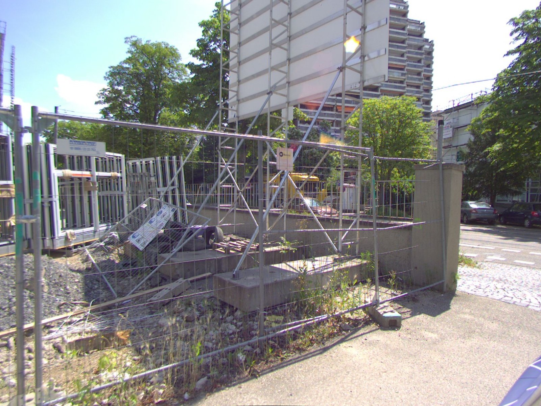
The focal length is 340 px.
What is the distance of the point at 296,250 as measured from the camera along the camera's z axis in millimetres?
7348

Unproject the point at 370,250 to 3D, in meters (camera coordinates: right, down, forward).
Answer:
(1.87, 0.86, 6.32)

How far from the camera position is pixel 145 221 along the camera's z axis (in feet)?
23.5

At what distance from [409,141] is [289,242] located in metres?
23.6

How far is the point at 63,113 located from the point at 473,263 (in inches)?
356

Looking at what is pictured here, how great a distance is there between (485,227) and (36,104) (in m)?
21.0

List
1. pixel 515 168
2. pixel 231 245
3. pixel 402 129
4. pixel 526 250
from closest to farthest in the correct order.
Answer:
1. pixel 231 245
2. pixel 526 250
3. pixel 515 168
4. pixel 402 129

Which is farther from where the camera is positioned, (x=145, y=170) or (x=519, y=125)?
(x=519, y=125)

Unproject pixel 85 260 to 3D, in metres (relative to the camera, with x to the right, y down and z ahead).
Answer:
(-3.91, 1.17, 7.10)

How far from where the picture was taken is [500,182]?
2502 centimetres

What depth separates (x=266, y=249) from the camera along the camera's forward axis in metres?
6.81

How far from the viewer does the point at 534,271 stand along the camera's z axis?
781cm

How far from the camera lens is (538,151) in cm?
2369

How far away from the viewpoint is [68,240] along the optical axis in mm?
7836

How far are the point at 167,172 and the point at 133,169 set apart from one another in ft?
8.67

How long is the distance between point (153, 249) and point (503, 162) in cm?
2716

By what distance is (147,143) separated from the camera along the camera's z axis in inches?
985

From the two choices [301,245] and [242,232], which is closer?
[301,245]

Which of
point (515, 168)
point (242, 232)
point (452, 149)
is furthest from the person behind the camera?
point (452, 149)

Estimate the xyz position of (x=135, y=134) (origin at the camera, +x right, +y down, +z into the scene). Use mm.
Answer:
(-9907, -4820, 24638)

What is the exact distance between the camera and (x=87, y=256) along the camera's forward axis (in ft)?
23.4

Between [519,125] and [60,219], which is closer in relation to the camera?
[60,219]

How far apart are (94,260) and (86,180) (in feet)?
9.66
